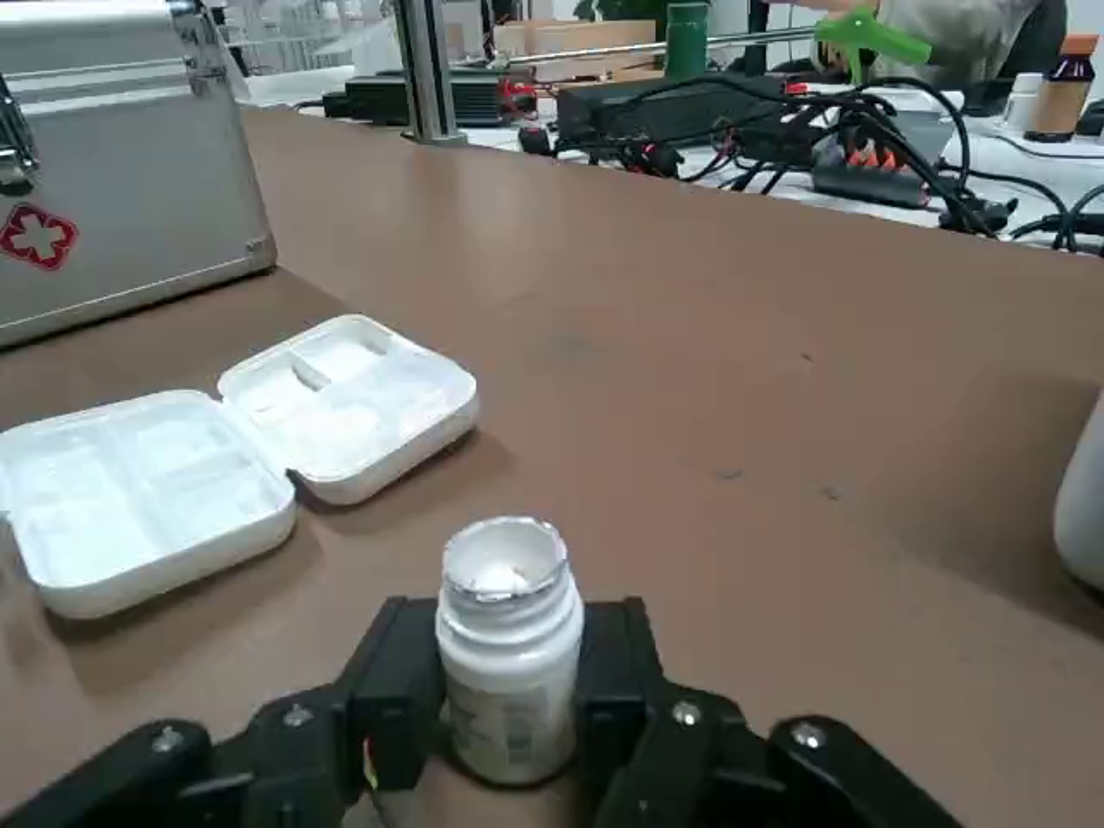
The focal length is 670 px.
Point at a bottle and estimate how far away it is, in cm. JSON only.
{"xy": [508, 604], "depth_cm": 12.1}
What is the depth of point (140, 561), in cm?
19.3
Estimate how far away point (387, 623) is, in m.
0.14
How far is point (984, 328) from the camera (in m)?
0.34
